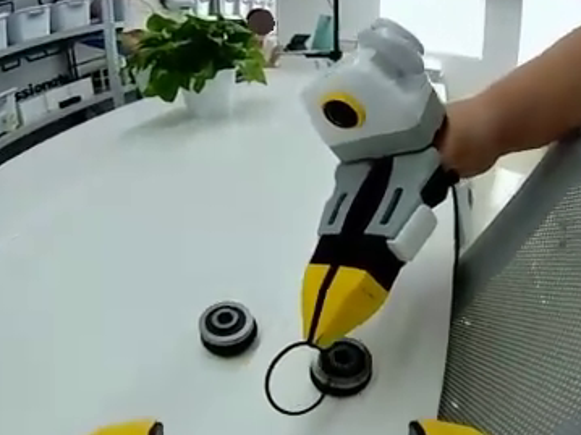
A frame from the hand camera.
Input: How much jaw opening does the small round metal wheel at (x=227, y=324) require? [m] A rough figure will do. Format: JSON
Output: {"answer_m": 0.04}
